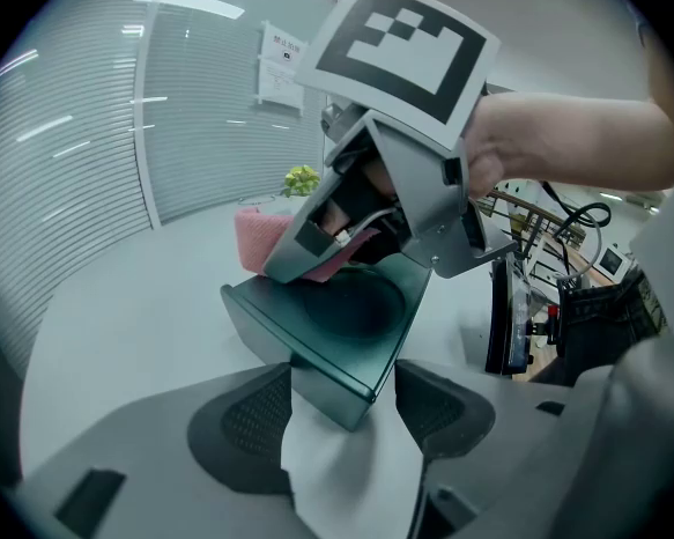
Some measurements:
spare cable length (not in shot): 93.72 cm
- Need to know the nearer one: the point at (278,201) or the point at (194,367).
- the point at (194,367)
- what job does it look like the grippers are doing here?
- wiping an open container with a cloth
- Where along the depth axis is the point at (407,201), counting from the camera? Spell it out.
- eight centimetres
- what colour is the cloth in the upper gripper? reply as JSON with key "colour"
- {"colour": "pink"}
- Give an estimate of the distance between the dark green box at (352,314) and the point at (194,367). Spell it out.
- sixteen centimetres
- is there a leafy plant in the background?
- Yes, there's a leafy plant at the back.
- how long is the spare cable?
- 93.72 cm
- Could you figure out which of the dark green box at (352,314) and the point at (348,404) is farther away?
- the dark green box at (352,314)
